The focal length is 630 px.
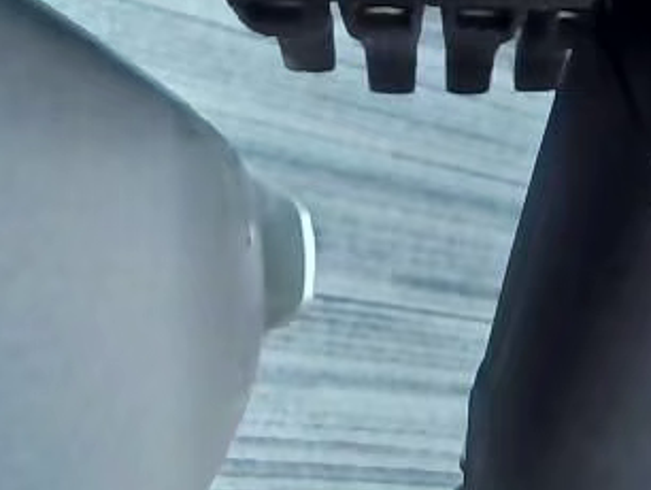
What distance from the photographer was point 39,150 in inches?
2.90

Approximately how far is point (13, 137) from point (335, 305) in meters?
0.44

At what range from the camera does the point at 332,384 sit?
0.50 metres

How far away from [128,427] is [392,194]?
405 mm

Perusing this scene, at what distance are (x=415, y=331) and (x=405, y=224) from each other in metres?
0.09

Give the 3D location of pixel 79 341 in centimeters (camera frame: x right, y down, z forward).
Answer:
(-3.3, 1.3, 10.1)

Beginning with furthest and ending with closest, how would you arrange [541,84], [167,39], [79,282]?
[167,39]
[541,84]
[79,282]

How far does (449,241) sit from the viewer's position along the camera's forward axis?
514mm

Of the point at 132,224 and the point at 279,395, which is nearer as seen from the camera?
the point at 132,224

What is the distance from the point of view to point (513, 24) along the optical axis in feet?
0.35

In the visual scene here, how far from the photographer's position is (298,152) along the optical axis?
19.72 inches

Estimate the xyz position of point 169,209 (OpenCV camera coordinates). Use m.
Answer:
(-0.020, -0.005, 0.092)

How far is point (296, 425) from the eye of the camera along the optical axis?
1.638 feet

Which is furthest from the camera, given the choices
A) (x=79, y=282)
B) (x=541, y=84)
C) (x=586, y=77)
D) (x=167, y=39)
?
(x=167, y=39)

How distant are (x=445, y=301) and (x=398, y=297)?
0.04m

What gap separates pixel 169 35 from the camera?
491mm

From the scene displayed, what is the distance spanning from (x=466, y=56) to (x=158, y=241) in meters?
0.07

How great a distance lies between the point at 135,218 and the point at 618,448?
0.06m

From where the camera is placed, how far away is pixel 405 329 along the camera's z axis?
0.51 metres

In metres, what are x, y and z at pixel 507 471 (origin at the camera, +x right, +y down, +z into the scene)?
(0.017, 0.021, 0.058)

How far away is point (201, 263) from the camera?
10.3cm

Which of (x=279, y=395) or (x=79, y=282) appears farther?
(x=279, y=395)

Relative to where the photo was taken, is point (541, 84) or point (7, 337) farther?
point (541, 84)
